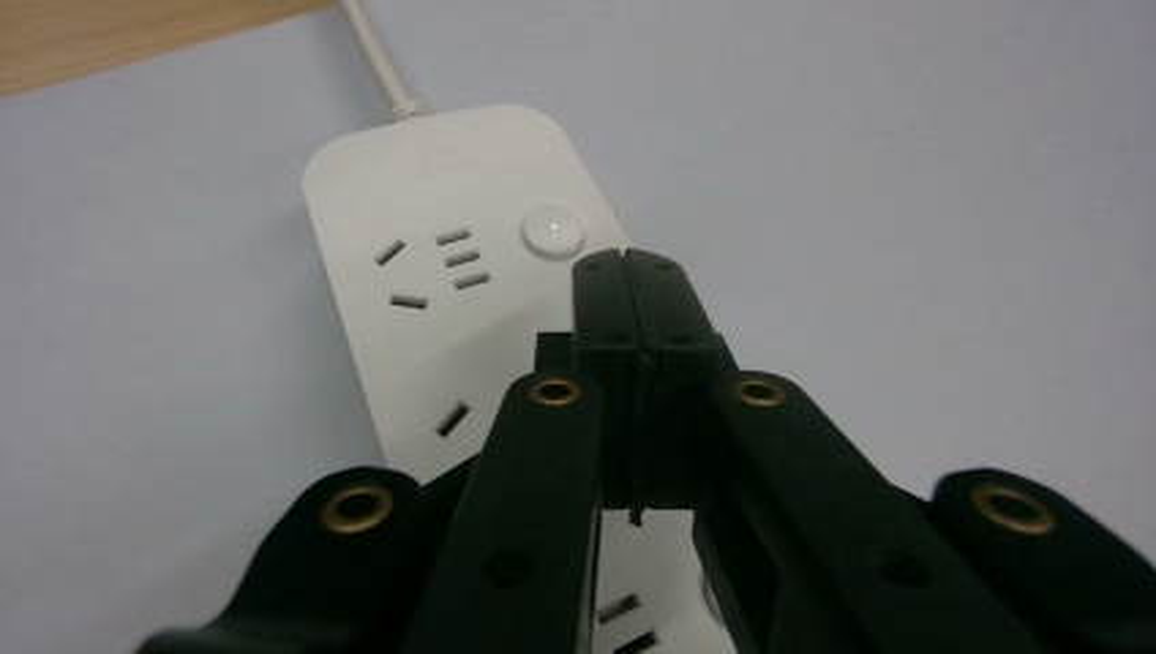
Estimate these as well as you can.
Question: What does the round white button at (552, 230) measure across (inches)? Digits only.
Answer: 0.5

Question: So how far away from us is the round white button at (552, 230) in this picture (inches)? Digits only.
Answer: 5.4

